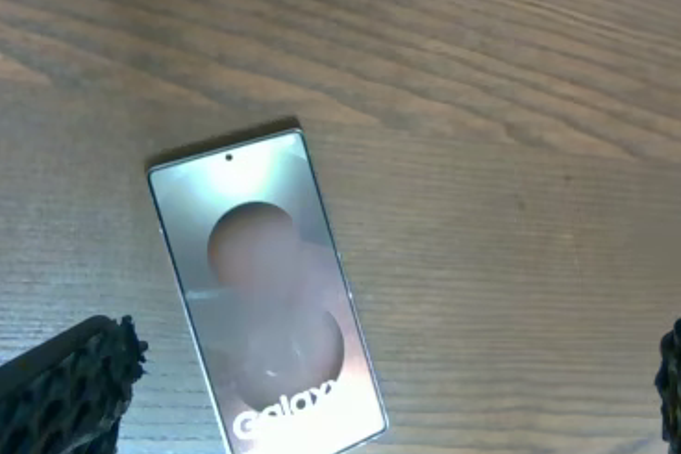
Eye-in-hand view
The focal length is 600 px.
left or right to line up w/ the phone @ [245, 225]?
For alignment with the phone @ [245, 225], the direction of travel is left.
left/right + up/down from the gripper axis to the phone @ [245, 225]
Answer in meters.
The in-plane displacement from the gripper axis to the phone @ [245, 225] amounts to 0.074 meters left and 0.090 meters down.
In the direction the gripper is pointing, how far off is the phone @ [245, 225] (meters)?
Only counting the approach direction, the phone @ [245, 225] is forward of the fingertip plane by 0.169 meters.
